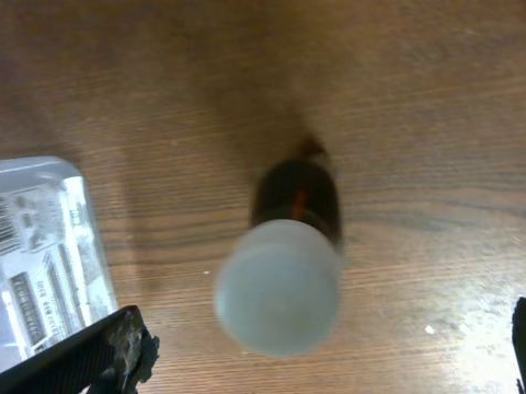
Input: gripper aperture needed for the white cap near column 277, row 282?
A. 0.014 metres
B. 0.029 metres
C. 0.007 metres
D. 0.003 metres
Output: B
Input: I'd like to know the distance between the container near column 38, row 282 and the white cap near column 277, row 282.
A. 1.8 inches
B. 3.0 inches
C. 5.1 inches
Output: C
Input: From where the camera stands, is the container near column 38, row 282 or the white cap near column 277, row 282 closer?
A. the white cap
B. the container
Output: A
